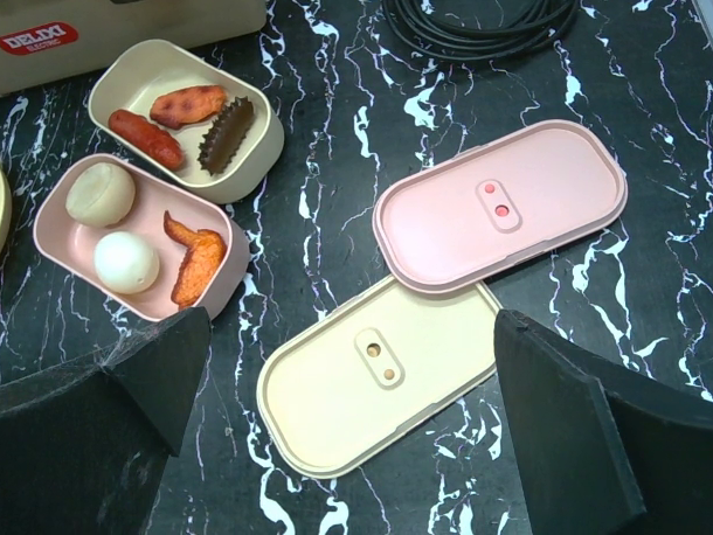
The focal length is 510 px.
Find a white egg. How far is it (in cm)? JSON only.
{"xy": [126, 259], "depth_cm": 39.4}
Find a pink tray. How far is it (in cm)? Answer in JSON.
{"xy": [68, 240], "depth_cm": 45.4}
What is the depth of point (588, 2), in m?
0.437
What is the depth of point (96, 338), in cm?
43.0
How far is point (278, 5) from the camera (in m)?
0.514
